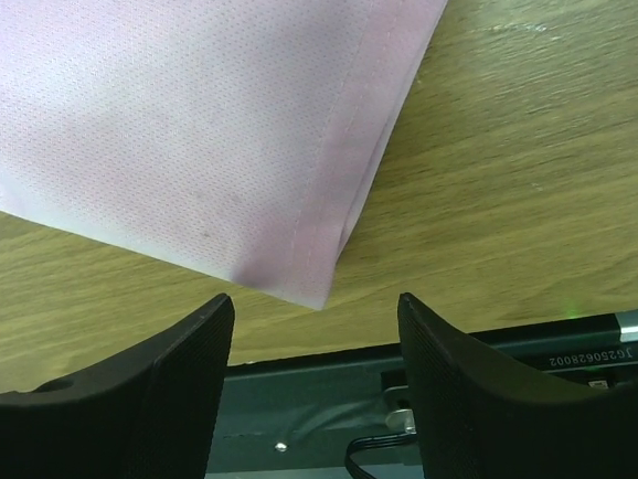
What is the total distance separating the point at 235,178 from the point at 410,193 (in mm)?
57

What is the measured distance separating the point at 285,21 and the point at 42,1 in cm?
6.3

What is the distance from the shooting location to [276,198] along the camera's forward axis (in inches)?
5.76

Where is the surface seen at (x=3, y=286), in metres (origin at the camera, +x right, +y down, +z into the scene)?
(-0.145, 0.022, 0.201)

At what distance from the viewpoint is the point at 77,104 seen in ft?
0.43

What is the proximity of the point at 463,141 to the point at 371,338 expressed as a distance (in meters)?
0.11

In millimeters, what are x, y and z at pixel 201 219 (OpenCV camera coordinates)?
(-41, -7, 151)

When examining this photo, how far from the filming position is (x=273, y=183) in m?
0.14

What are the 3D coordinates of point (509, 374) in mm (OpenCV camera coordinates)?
(35, 25, 77)

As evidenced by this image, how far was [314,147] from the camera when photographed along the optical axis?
134mm

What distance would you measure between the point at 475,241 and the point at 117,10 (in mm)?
130

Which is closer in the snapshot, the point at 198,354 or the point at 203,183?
the point at 198,354

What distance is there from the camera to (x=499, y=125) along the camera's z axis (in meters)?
0.12

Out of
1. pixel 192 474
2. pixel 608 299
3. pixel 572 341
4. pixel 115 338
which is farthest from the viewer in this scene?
pixel 115 338

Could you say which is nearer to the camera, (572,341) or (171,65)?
(171,65)

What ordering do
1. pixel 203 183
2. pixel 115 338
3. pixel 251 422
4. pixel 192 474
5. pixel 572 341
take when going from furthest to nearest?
pixel 251 422 > pixel 115 338 > pixel 572 341 > pixel 203 183 > pixel 192 474

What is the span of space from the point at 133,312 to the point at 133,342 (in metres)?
0.03

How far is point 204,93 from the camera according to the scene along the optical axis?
126 mm

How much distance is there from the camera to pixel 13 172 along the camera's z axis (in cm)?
14.4

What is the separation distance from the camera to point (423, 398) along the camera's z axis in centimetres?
10.4

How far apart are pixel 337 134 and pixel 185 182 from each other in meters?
0.05

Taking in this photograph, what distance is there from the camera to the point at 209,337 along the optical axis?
118 mm

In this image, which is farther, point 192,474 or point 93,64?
point 93,64
